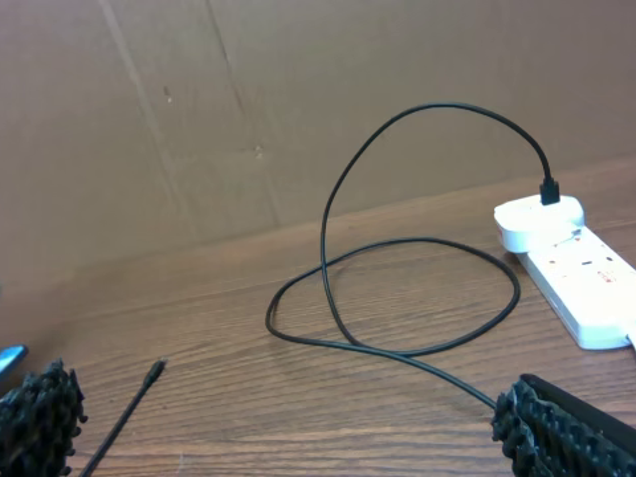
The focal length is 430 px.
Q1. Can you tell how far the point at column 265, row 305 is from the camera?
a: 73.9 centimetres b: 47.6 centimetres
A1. b

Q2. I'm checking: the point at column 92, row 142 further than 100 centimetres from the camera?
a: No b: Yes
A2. a

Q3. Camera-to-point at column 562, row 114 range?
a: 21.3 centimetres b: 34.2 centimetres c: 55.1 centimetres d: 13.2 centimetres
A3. c

